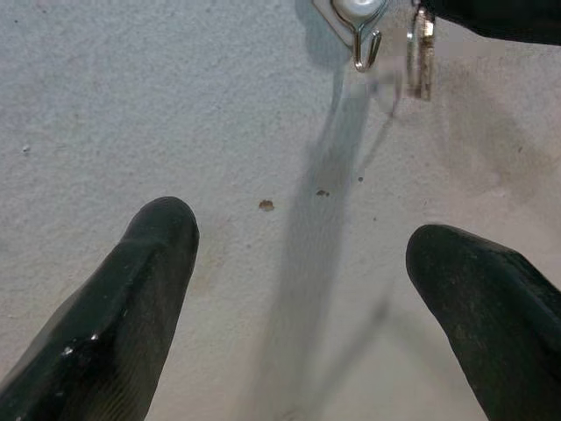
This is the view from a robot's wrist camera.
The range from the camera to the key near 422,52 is 18.9 centimeters.
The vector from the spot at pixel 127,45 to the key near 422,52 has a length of 14.6 centimeters.
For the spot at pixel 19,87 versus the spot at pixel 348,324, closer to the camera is the spot at pixel 19,87.
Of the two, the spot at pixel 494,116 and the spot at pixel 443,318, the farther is the spot at pixel 494,116.
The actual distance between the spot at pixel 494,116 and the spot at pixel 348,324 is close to 17.4 centimeters.
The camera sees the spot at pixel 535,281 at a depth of 6.7 centimeters.
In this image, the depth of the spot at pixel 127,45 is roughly 13.3 centimeters.
